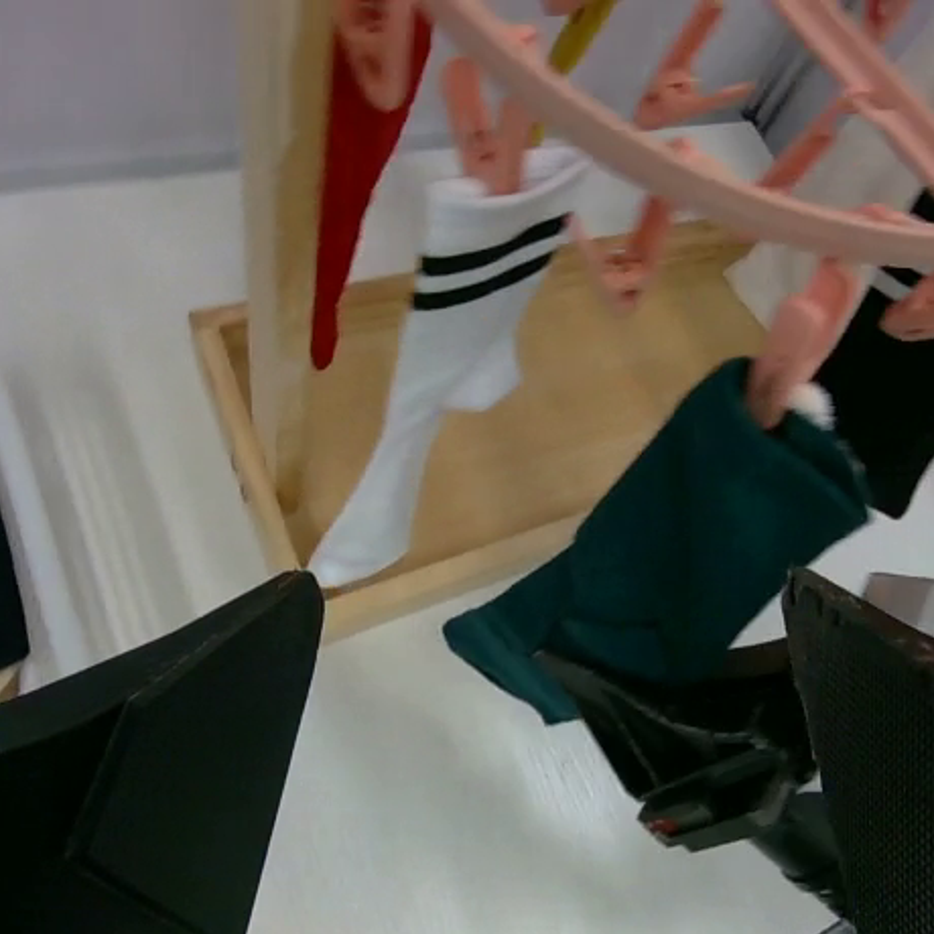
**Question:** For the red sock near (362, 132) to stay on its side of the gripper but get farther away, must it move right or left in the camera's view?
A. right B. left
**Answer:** B

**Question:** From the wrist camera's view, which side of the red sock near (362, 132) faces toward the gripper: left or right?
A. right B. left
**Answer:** A

